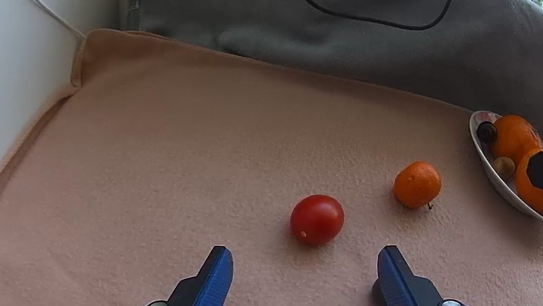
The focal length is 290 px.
Input: How far is the red tomato at (318,214) away from the small dark fruit at (486,131)? Answer in mm. Tell me briefly.
Output: About 228 mm.
Input: For the red tomato at (318,214) and the small dark fruit at (486,131), whose distance to the camera is larger? Answer in a sentence.
Output: It's the small dark fruit.
Input: width check, the red tomato at (318,214) vs 68 mm: is it wider
Output: no
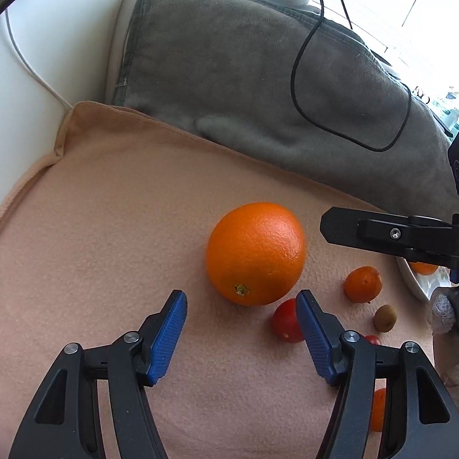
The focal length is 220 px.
Input: How far is the grey blanket at (207,68) away from the orange fruit at (256,245)? Answer in mm. Tell me briefly.
Output: About 202 mm.
Input: For the grey blanket and the orange fruit at (256,245), whose distance to the camera is larger? Answer in a sentence.
Output: It's the grey blanket.
Input: width check, the orange fruit at (256,245) vs 100 mm: is it wider
Output: no
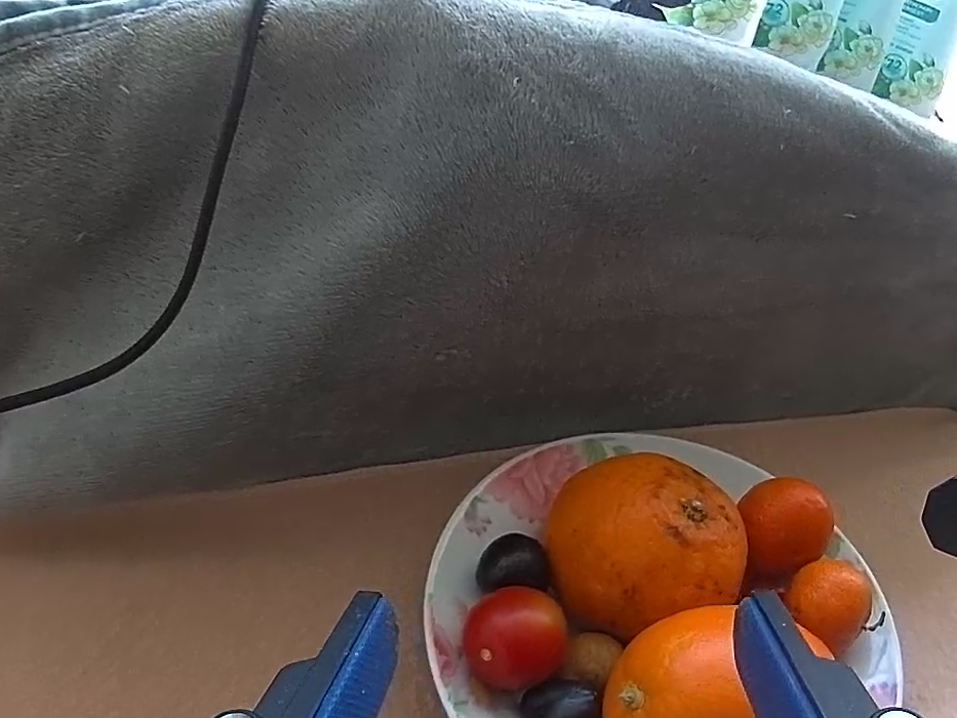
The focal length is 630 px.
Input: How far is the grey blanket at (502,216) away from the red tomato at (518,628)? Answer in mm. Tell me briefly.
Output: About 122 mm.
